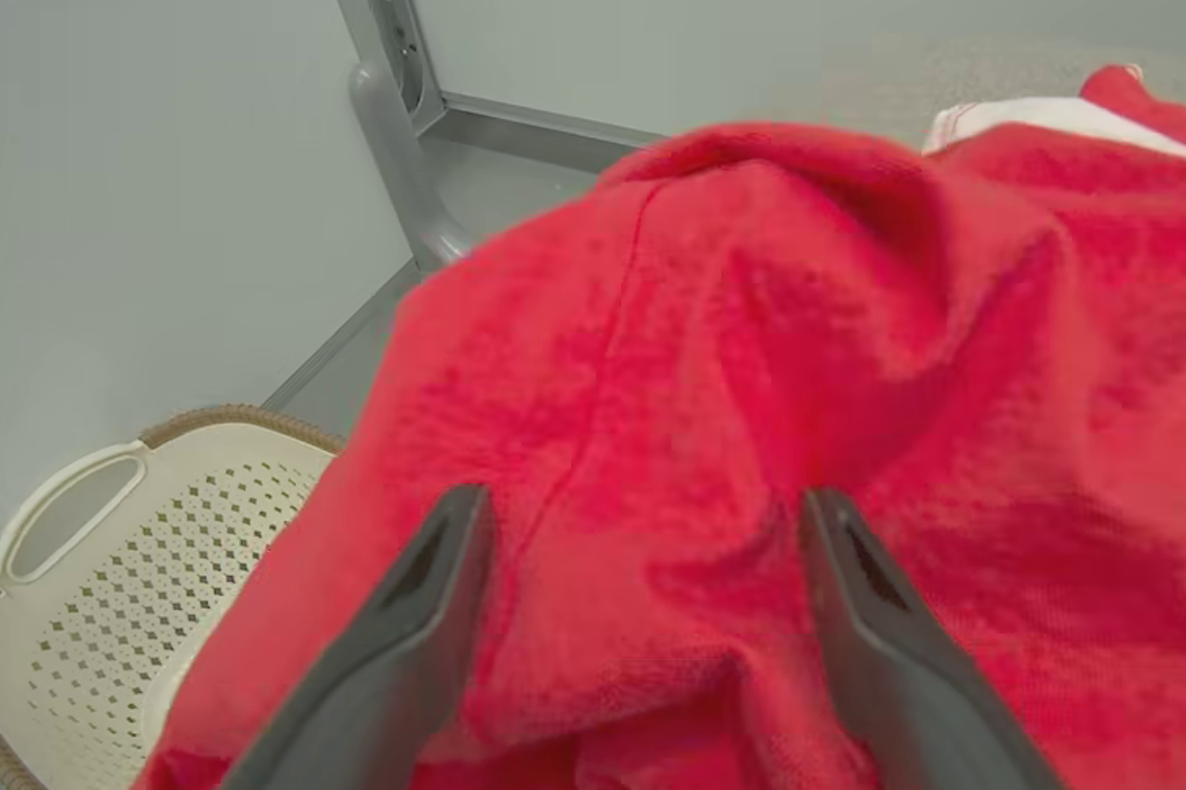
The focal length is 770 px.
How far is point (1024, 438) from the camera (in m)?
0.104
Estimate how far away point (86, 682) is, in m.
0.493
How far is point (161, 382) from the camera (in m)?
0.520
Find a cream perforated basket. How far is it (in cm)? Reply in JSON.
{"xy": [121, 592], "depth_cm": 51.3}
